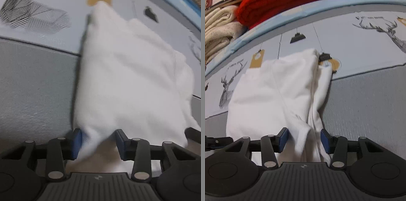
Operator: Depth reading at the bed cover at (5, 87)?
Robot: 0.145 m
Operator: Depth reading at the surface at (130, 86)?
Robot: 0.181 m
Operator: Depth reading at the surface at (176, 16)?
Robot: 0.462 m
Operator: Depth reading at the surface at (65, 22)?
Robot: 0.206 m
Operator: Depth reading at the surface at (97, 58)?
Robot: 0.176 m
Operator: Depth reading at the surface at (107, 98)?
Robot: 0.166 m
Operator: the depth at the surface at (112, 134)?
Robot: 0.159 m
